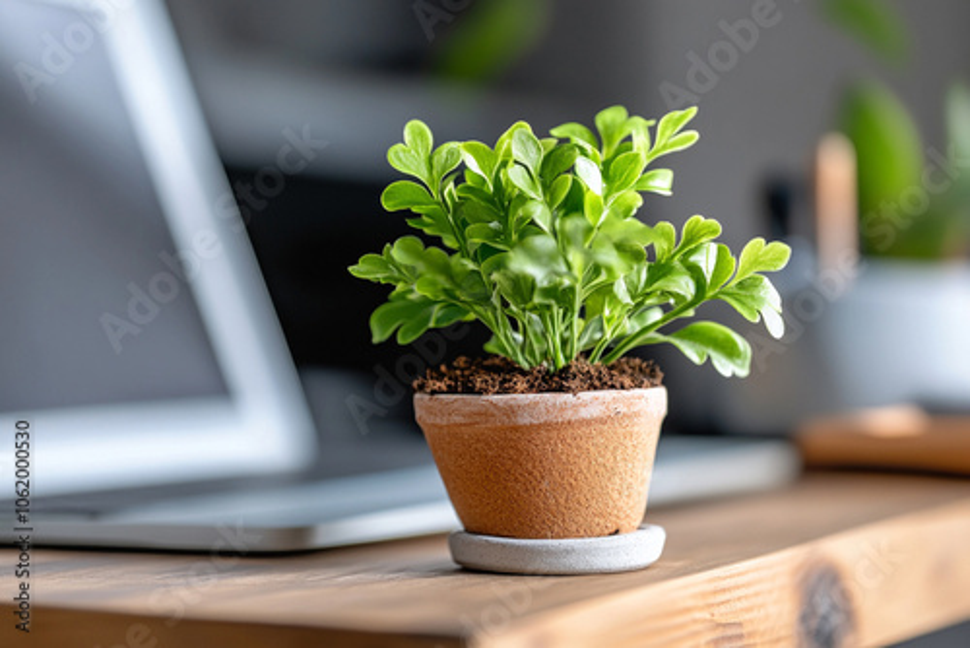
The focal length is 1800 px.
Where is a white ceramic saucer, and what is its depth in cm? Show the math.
Position in the image: (559, 553)
Edge pixels: (452, 555), (662, 550)
Apparent size = sqrt((662 - 452)**2 + (555 - 550)**2) = 210 px
Actual size ~ 7.4 cm
Depth = focal length * actual size / apparent size = 1800 * 7.4 / 210 = 63.4 cm
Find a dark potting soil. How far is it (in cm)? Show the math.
Position in the image: (536, 377)
Edge pixels: (414, 383), (662, 375)
Apparent size = sqrt((662 - 414)**2 + (383 - 375)**2) = 248 px
Actual size ~ 9.0 cm
Depth = focal length * actual size / apparent size = 1800 * 9.0 / 248 = 65.3 cm
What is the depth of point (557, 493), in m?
0.637
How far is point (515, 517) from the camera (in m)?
0.641
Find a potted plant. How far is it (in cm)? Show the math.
Position in the image: (557, 317)
Edge pixels: (534, 569), (565, 127)
Apparent size = sqrt((565 - 534)**2 + (569 - 127)**2) = 443 px
Actual size ~ 15.9 cm
Depth = focal length * actual size / apparent size = 1800 * 15.9 / 443 = 64.6 cm
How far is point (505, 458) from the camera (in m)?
0.636
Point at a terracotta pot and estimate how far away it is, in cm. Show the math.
Position in the image: (546, 458)
Edge pixels: (433, 454), (652, 462)
Apparent size = sqrt((652 - 433)**2 + (462 - 454)**2) = 219 px
Actual size ~ 7.8 cm
Depth = focal length * actual size / apparent size = 1800 * 7.8 / 219 = 64.1 cm
